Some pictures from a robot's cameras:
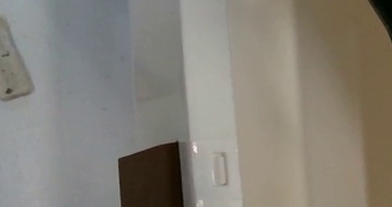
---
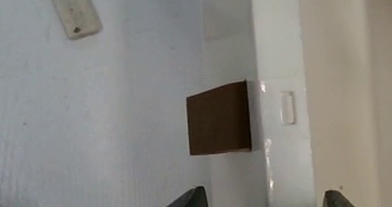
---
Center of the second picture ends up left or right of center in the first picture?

left

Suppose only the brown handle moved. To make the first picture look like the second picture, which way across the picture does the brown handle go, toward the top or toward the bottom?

toward the top

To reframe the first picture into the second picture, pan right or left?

left

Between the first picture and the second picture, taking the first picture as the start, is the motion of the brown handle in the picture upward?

yes

